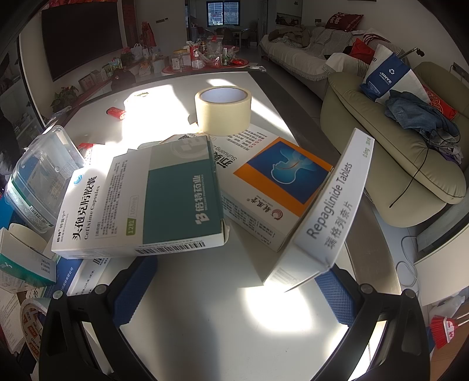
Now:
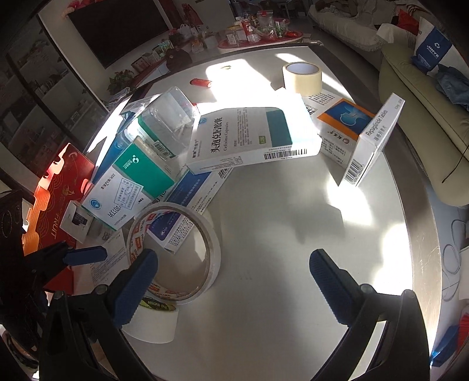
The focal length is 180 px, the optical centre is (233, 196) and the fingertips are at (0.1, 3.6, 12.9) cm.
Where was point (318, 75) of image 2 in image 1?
[246, 104]
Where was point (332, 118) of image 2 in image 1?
[258, 173]
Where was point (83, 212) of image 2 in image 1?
out of view
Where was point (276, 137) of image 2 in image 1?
[151, 226]
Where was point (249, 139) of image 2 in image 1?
[115, 223]
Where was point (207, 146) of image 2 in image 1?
[71, 227]
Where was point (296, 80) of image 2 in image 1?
[210, 112]
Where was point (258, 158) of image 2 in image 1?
[132, 253]
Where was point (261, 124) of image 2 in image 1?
[136, 195]
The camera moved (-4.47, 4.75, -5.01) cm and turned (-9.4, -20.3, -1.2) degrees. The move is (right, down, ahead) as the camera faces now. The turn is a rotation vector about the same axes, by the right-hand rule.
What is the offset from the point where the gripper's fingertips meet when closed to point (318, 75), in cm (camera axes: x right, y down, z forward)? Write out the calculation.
Match in image 1: (246, 104)
Lens distortion: too large to triangulate
Depth by eye ~ 15.6 cm
Right of the camera ~ 9.8 cm
Down from the camera ~ -14.0 cm
From the fingertips = (right, down, depth) - fingertips = (9.8, -14.0, 15.6) - (0.1, 3.6, 12.9) = (9.7, -17.6, 2.7) cm
Between the fingers? no
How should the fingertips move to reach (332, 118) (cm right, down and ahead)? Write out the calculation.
Match in image 1: (258, 173)
Lens distortion: too large to triangulate
Depth by eye ~ 15.4 cm
Right of the camera ~ 10.2 cm
Down from the camera ~ -8.1 cm
From the fingertips = (right, down, depth) - fingertips = (10.2, -8.1, 15.4) - (0.1, 3.6, 12.9) = (10.1, -11.7, 2.5) cm
Between the fingers? no
